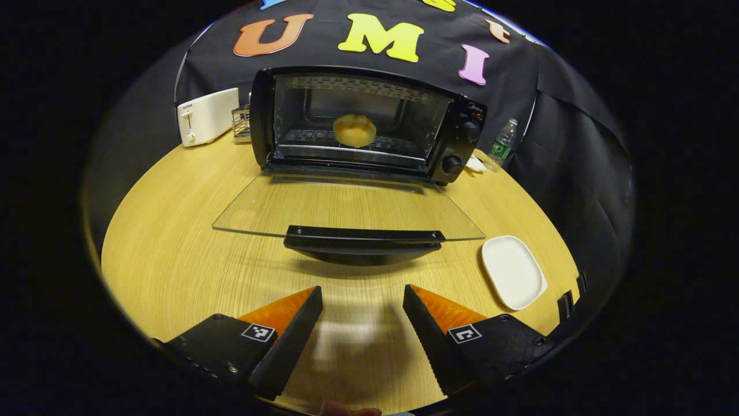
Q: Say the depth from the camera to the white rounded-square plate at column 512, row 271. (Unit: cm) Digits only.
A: 19.6
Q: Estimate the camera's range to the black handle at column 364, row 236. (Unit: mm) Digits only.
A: 141
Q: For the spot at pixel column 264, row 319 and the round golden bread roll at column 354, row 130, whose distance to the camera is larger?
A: round golden bread roll at column 354, row 130
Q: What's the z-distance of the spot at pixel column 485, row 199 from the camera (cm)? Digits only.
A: 32.4
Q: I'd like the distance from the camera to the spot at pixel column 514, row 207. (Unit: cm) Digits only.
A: 33.0
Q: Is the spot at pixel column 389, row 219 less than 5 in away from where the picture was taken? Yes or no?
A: no
